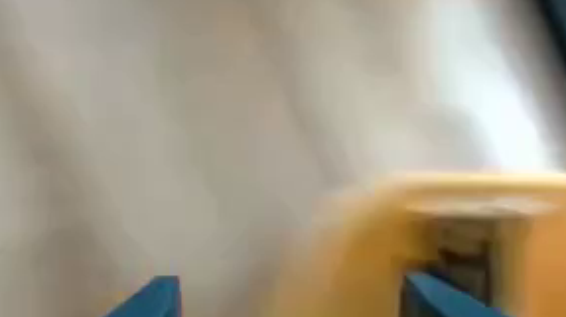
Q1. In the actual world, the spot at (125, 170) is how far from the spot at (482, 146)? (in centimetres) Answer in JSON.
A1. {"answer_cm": 15.3}

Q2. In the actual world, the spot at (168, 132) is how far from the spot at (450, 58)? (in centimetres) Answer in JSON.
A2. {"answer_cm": 13.3}

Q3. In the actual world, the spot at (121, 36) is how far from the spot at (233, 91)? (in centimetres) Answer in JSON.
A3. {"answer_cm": 4.6}

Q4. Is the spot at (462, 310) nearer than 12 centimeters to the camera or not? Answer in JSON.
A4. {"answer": true}

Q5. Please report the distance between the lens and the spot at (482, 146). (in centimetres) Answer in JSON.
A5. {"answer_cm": 28.2}

